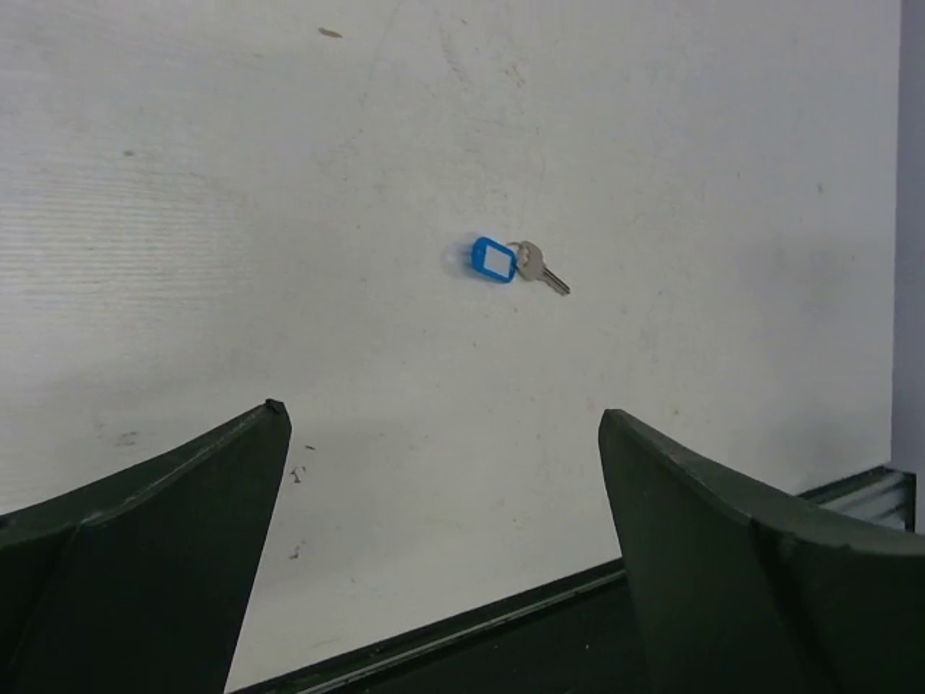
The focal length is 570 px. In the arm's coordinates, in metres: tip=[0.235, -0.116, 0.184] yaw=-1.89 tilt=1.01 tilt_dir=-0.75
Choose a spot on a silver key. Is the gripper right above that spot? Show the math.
Silver key: pixel (531, 266)
Going straight down, the gripper lands at: (269, 382)
Gap right in the picture ≈ 0.171 m
Gap up in the picture ≈ 0.073 m
Picture right, in the arm's axes = (cos(yaw), sin(yaw)) = (cos(-1.89), sin(-1.89)) = (-0.314, -0.949)
Picture up, in the arm's axes = (-sin(yaw), cos(yaw)) = (0.949, -0.314)
Move = gap right × picture right + gap up × picture up = 0.171 × (-0.314, -0.949) + 0.073 × (0.949, -0.314) = (0.016, -0.185) m
Goal = tip + move = (0.235, -0.116) + (0.016, -0.185) = (0.251, -0.301) m
Distance to move = √(0.016² + (-0.185)²) = 0.186 m
Lined up (within 0.02 m)? 0.186 ≥ 0.02, so no
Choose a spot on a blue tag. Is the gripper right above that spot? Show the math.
Blue tag: pixel (493, 259)
Going straight down, the gripper lands at: (269, 382)
Gap right in the picture ≈ 0.134 m
Gap up in the picture ≈ 0.074 m
Picture right, in the arm's axes = (cos(yaw), sin(yaw)) = (cos(-1.89), sin(-1.89)) = (-0.314, -0.949)
Picture up, in the arm's axes = (-sin(yaw), cos(yaw)) = (0.949, -0.314)
Move = gap right × picture right + gap up × picture up = 0.134 × (-0.314, -0.949) + 0.074 × (0.949, -0.314) = (0.028, -0.150) m
Goal = tip + move = (0.235, -0.116) + (0.028, -0.150) = (0.263, -0.266) m
Distance to move = √(0.028² + (-0.150)²) = 0.153 m
Lined up (within 0.02 m)? 0.153 ≥ 0.02, so no
